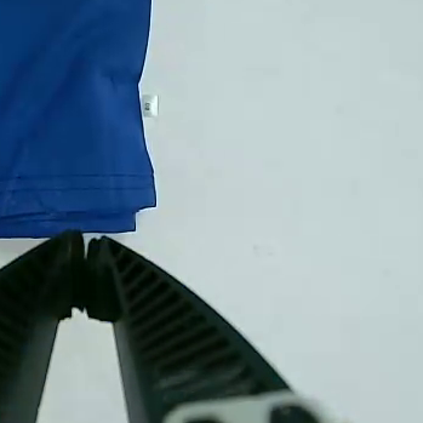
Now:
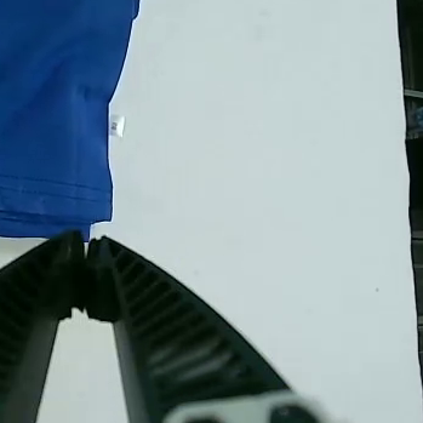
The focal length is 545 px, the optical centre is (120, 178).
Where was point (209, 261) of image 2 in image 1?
[268, 233]
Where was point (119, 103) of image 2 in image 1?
[150, 82]
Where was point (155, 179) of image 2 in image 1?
[199, 156]
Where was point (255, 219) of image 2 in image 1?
[314, 183]
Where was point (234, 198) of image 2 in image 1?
[288, 163]
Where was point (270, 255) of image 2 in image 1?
[336, 218]
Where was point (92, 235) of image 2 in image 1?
[139, 223]
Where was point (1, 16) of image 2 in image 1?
[13, 11]
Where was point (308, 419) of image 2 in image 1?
on the gripper
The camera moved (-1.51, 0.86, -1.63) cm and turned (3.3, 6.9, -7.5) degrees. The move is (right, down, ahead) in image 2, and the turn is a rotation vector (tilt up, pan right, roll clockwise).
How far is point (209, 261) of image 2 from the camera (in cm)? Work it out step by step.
Same point in image 1: (268, 233)
Lens distortion: small
Without the rotation = (268, 233) rotated by (-3.3, -6.9, 7.5) degrees = (190, 278)
Parallax in x = 190 - 209 = -19 px
Pixels from centre = 190 - 120 = 70 px
Depth = (focal length · move right - pixels from centre · move ahead) / parallax = (545 · (-1.51) - 70 · (-1.63)) / (-19) = (-822.95 - (-114.1)) / (-19) = -708.85 / (-19) = 37.3 cm
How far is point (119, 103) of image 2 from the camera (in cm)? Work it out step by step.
Same point in image 1: (150, 82)
Lens distortion: small
Without the rotation = (150, 82) rotated by (-3.3, -6.9, 7.5) degrees = (95, 114)
Parallax in x = 95 - 119 = -24 px
Pixels from centre = 95 - 120 = -25 px
Depth = (focal length · move right - pixels from centre · move ahead) / parallax = (545 · (-1.51) - (-25) · (-1.63)) / (-24) = (-822.95 - 40.75) / (-24) = -863.7 / (-24) = 36.0 cm
